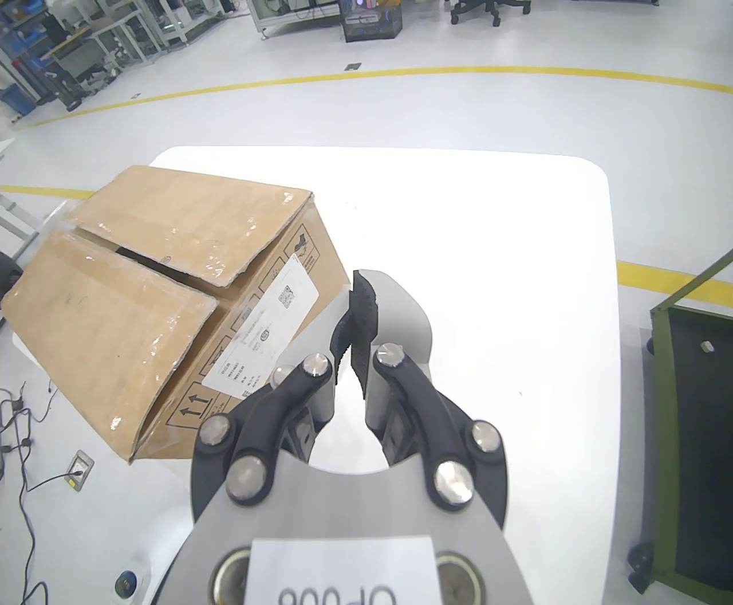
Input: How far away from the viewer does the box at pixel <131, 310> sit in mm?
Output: I'd estimate 217 millimetres.
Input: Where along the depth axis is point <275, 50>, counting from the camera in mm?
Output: I'd estimate 2542 millimetres.
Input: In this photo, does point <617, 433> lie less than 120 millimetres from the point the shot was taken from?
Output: No
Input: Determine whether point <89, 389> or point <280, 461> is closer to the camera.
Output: That's point <280, 461>.
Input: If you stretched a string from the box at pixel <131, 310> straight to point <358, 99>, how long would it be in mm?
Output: Somewhere around 2029 millimetres.
